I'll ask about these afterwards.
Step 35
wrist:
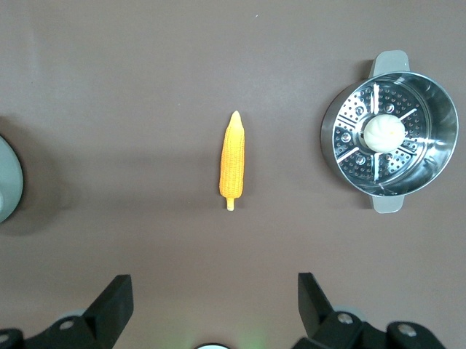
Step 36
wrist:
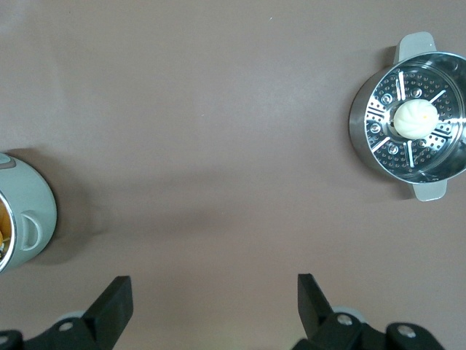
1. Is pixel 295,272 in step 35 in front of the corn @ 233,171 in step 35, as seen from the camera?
No.
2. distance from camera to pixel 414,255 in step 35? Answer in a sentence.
The z-distance from the camera to pixel 414,255 in step 35 is 26.0 in.
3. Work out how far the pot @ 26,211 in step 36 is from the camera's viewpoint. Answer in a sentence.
Relative to the camera, the pot @ 26,211 in step 36 sits at a depth of 20.1 in.
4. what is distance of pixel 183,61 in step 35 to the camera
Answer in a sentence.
In camera coordinates, pixel 183,61 in step 35 has a depth of 22.8 in.
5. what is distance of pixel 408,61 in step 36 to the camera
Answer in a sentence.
The camera sees pixel 408,61 in step 36 at a depth of 20.3 in.
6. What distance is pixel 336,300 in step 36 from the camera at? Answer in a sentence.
The range from the camera to pixel 336,300 in step 36 is 25.8 in.
